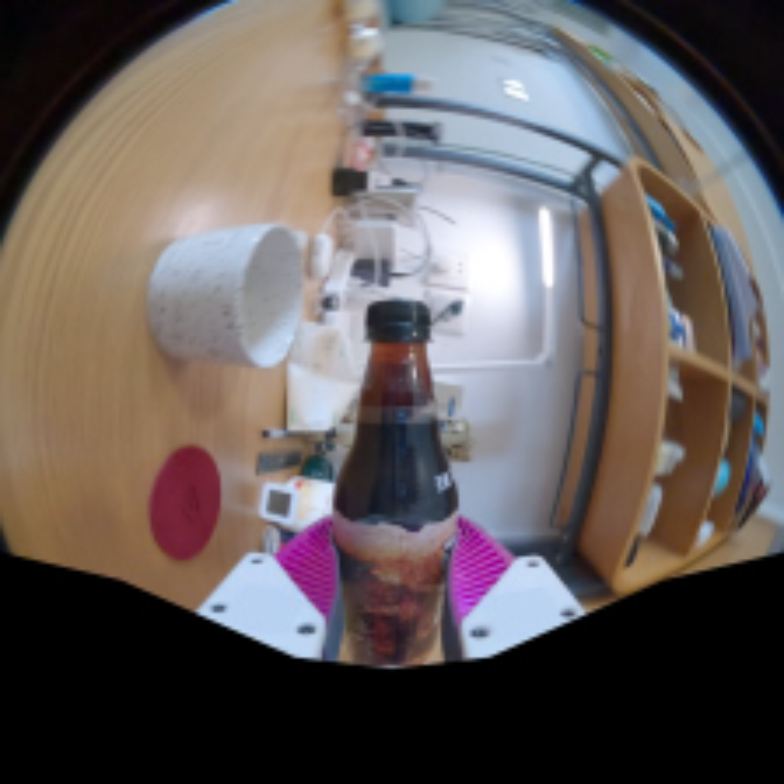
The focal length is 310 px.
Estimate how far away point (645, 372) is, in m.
0.36
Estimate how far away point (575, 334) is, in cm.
58.4
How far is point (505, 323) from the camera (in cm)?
58.9
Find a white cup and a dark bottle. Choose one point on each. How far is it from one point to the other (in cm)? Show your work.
White cup: at (232, 292), depth: about 10.8 cm
Dark bottle: at (393, 474), depth: about 9.9 cm
Offset across the image: about 9.5 cm
Depth offset = 10.8 - 9.9 = 0.9 cm
Distance = sqrt(offset across the image^2 + depth offset^2) = sqrt(9.5^2 + 0.9^2) = 9.5 cm
